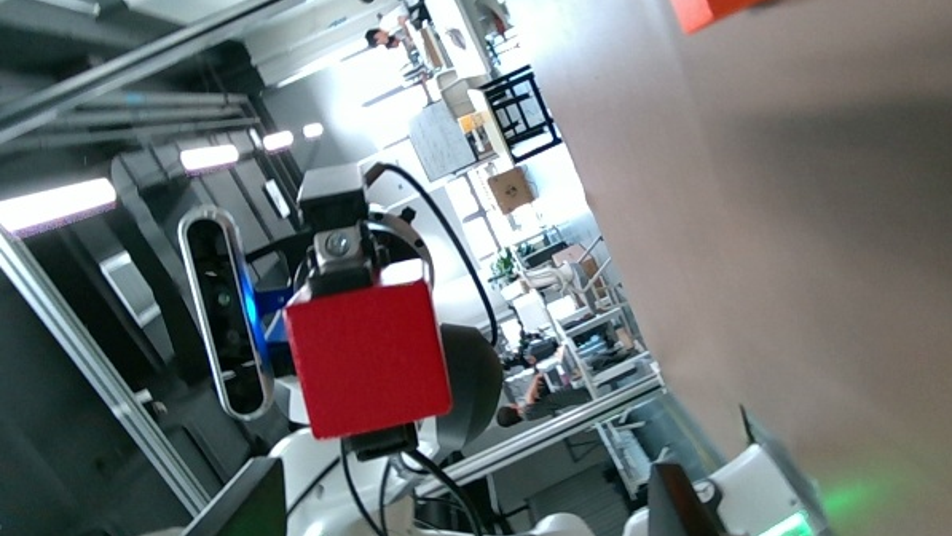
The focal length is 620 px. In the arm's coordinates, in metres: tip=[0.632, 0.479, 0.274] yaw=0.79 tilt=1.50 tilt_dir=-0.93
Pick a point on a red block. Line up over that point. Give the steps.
Red block: at (367, 353)
Going straight down, the gripper lands: right of the image
Error right in the image ≈ -0.041 m
Error up in the image ≈ -0.085 m
Image right, in the arm's axes = (cos(yaw), sin(yaw)) = (cos(0.79), sin(0.79)) = (0.704, 0.710)
Image up, in the arm's axes = (-sin(yaw), cos(yaw)) = (-0.710, 0.704)
Move = error right × image right + error up × image up = -0.041 × (0.704, 0.710) + (-0.085) × (-0.710, 0.704) = (0.031, -0.089) m
Target = tip + move = (0.632, 0.479) + (0.031, -0.089) = (0.663, 0.390) m
Length of the move = √(0.031² + (-0.089)²) = 0.094 m
Lined up before the move (within 0.02 m)? 0.094 ≥ 0.02, so no
